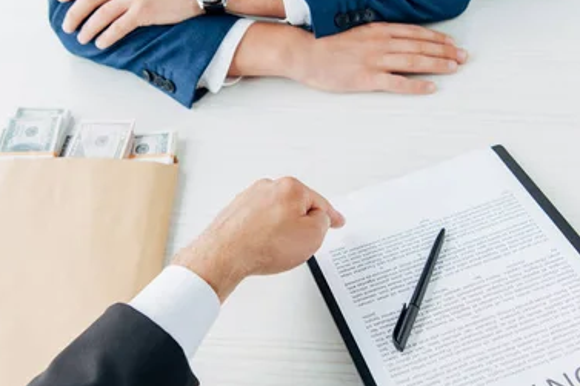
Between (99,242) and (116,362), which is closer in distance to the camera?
(116,362)

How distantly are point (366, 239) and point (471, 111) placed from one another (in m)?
0.27

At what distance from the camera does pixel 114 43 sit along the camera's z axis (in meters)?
0.96

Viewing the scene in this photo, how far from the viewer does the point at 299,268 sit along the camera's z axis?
2.43ft

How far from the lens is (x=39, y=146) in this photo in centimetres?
86

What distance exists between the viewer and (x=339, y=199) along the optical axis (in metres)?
0.79

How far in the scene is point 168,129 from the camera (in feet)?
2.93

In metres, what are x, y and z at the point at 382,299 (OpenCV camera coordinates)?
(0.10, 0.11, 0.69)

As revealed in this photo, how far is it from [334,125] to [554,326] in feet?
1.25

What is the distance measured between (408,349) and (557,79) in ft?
1.59

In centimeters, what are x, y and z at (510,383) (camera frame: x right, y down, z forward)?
(21, 18, 62)

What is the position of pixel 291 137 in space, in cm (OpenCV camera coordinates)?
(0, -7, 88)

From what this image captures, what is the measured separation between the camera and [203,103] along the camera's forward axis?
0.93 meters

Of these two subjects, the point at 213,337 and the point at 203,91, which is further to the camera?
the point at 203,91

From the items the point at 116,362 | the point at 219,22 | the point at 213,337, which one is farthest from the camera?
the point at 219,22

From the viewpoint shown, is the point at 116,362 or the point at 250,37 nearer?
the point at 116,362

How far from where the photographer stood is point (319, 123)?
0.89 meters

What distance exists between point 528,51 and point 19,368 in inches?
31.2

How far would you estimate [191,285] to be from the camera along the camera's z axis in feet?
2.10

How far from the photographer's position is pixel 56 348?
0.66m

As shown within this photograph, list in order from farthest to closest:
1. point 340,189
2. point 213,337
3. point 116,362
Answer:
point 340,189
point 213,337
point 116,362

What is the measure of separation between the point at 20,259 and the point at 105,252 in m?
0.10

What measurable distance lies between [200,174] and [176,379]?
1.06 ft
